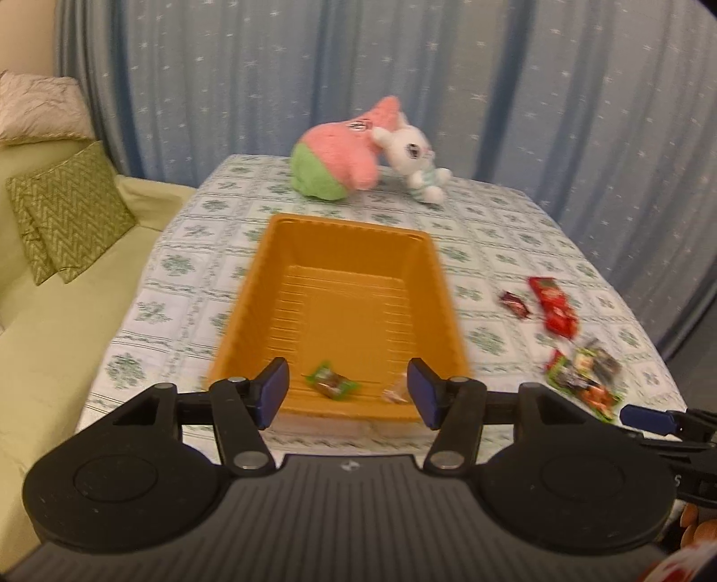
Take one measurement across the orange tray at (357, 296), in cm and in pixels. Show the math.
Physical span ≈ 20.6 cm
Edges: (235, 304), (459, 336)
Apparent span = √((459 - 235)² + (336 - 304)²) = 226 px
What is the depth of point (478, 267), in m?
0.486
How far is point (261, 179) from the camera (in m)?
0.637
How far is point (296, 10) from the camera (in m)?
0.661
